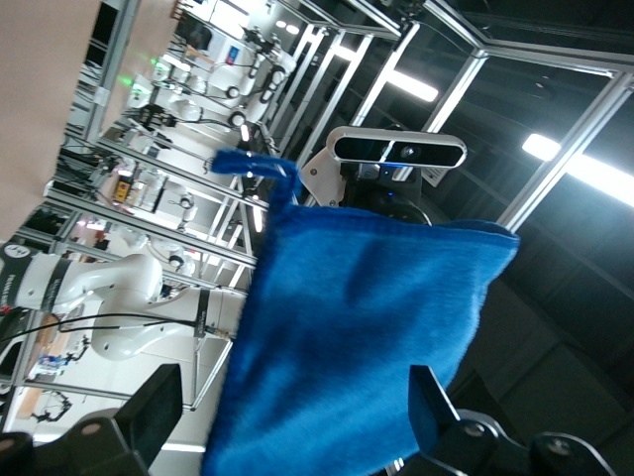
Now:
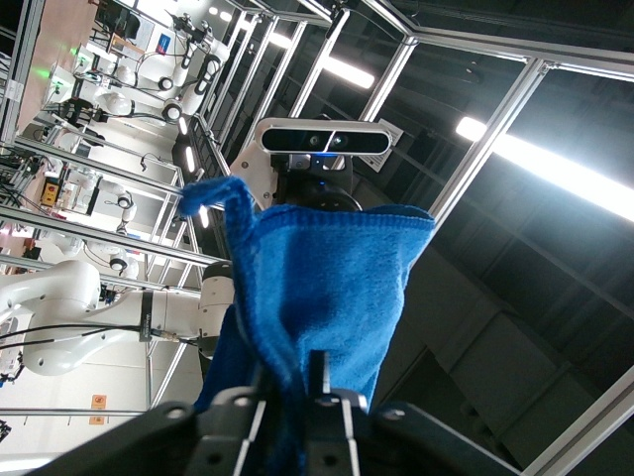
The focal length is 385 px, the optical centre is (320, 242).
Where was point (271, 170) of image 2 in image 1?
[340, 178]
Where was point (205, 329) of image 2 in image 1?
hidden
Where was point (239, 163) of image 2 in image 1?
[308, 169]
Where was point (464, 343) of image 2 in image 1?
[517, 372]
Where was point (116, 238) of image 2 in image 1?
[175, 235]
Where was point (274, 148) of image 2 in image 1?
[346, 156]
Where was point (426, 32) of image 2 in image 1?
[498, 45]
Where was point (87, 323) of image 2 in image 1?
[148, 315]
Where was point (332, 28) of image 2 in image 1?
[399, 40]
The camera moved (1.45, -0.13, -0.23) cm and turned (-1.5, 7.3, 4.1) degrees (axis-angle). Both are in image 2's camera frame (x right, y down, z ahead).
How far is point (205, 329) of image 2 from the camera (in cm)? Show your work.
Same point in image 1: hidden, so can't triangulate
Depth ≈ 77.4 cm
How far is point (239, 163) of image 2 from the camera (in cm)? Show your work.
Same point in image 1: (308, 169)
Lens distortion: small
Corrected for the turn = (308, 169) rotated by (1.5, -7.3, -4.1) degrees = (253, 160)
Shift in x = 253 − 239 = 14 px
Pixels from centre = 253 − 320 = -67 px
Depth = (focal length × move right − pixels from centre × move ahead) / shift = (385 × 1.45 − (-67) × (-0.23)) / 14 = (558.25 − 15.41) / 14 = 542.84 / 14 = 38.8 cm
